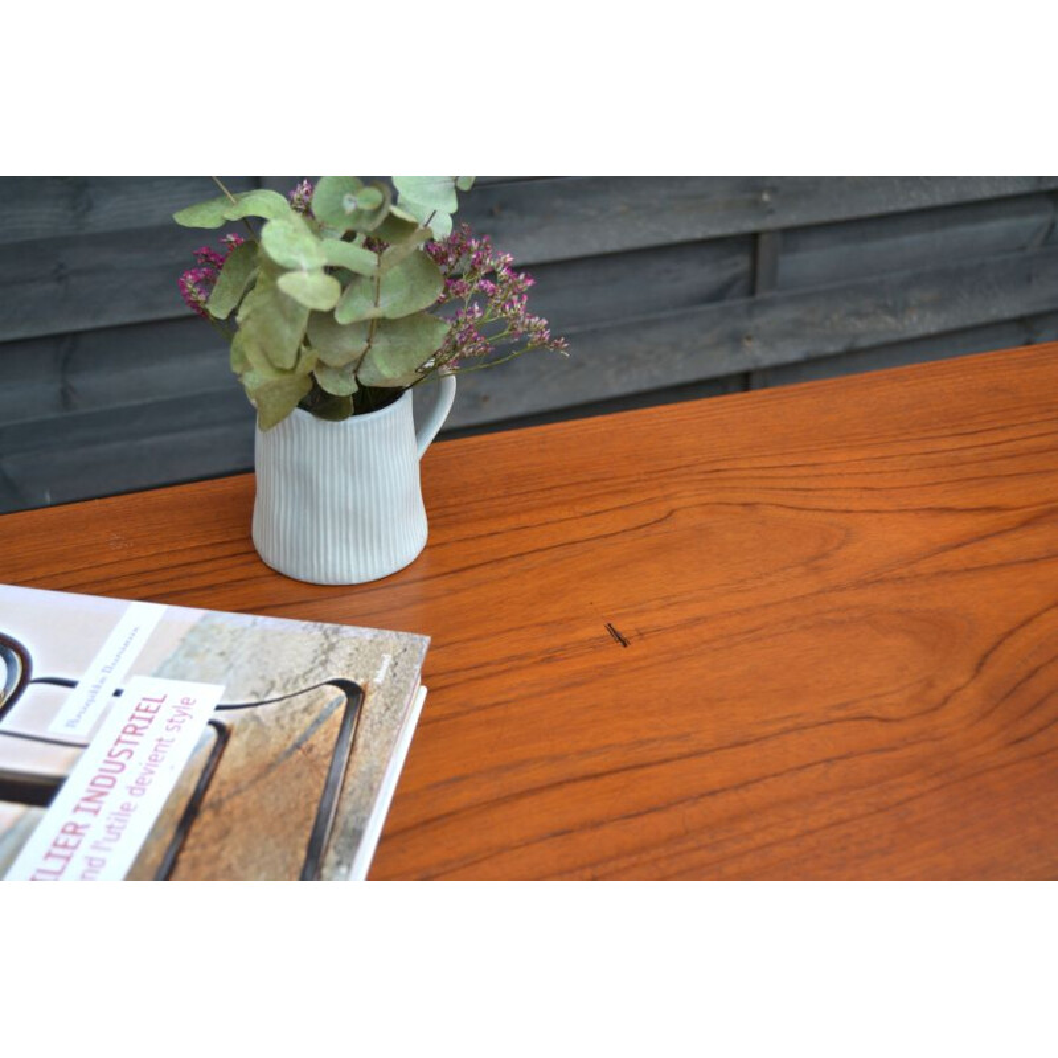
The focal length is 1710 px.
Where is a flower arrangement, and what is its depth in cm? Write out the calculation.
Position in the image: (356, 292)
Endpoints: (179, 282), (546, 322)
Apparent span = sqrt((546 - 179)^2 + (322 - 282)^2) = 369 px
True span: about 19.4 cm
Distance from the camera = focal length * true span / apparent span = 1710 * 19.4 / 369 = 89.9 cm
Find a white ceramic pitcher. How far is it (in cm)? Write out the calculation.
Position in the image: (345, 489)
Endpoints: (269, 564), (454, 384)
Apparent span = sqrt((454 - 269)^2 + (564 - 384)^2) = 258 px
True span: about 14.4 cm
Distance from the camera = focal length * true span / apparent span = 1710 * 14.4 / 258 = 95.4 cm
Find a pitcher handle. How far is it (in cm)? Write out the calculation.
Position in the image: (437, 413)
Endpoints: (419, 458), (452, 374)
Apparent span = sqrt((452 - 419)^2 + (458 - 374)^2) = 90 px
True span: about 5.2 cm
Distance from the camera = focal length * true span / apparent span = 1710 * 5.2 / 90 = 98.8 cm
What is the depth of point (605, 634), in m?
0.944
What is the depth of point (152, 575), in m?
0.991
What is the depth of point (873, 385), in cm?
121.6
